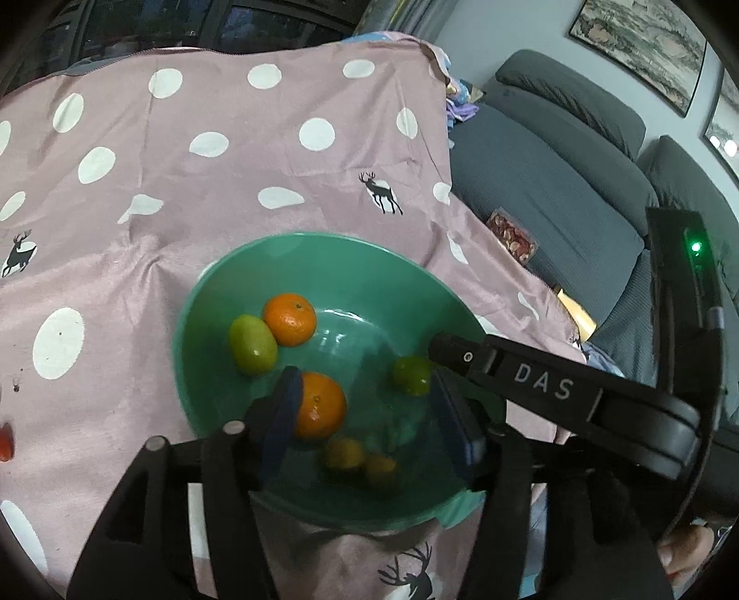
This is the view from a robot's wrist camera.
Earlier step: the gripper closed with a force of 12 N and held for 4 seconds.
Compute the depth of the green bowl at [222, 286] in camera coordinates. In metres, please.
0.160 metres

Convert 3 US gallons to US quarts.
3 US gallons is 12 US quarts.

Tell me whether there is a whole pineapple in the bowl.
No, there isn't.

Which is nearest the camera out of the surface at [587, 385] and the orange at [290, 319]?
The surface at [587, 385]

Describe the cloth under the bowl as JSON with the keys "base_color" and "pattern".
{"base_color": "dusty pink", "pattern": "white spots and dark deer"}

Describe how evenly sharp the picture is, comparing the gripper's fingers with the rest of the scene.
The gripper's fingers look blurry, while much of the scene beyond them is clearer.

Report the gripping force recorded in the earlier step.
The gripping force was 12 N.

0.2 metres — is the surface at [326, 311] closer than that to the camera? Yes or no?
No

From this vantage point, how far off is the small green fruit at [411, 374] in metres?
0.214 metres

